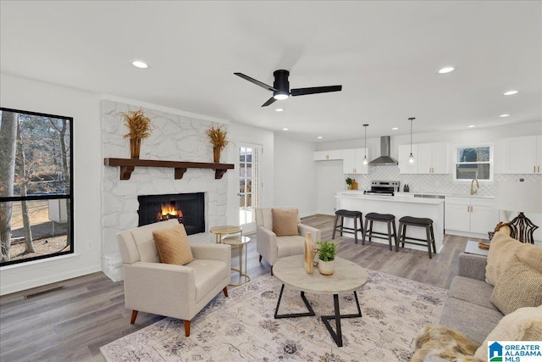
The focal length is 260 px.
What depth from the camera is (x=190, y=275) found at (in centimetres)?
221

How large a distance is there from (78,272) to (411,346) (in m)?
4.05

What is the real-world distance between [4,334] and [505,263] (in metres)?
4.22

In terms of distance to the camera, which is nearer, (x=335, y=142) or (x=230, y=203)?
(x=230, y=203)

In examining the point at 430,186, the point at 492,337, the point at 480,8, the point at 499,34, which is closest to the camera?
the point at 492,337

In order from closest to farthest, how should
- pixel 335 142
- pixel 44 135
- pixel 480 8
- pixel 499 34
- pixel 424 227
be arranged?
pixel 480 8
pixel 499 34
pixel 44 135
pixel 424 227
pixel 335 142

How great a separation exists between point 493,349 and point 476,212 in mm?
5830

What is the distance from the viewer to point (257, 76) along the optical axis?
116 inches

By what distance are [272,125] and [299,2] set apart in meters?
4.08

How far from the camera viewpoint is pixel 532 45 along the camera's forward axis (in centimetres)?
225

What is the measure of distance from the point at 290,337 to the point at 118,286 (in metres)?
2.34

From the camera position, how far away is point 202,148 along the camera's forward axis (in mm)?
4891

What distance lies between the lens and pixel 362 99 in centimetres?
385

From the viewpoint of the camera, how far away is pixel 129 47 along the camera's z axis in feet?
7.66

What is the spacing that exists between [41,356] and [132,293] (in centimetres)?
71

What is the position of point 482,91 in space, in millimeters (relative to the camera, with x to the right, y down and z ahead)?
(2826, -1201, 3441)

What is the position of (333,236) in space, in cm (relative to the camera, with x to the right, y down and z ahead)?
(134, 118, 554)

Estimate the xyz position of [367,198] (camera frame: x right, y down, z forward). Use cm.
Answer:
(205, 38, 544)

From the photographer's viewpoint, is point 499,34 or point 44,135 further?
point 44,135

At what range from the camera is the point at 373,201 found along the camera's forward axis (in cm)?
540

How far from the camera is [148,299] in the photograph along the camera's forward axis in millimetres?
2324

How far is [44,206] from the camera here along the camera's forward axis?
3318mm

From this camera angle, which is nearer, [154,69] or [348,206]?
[154,69]
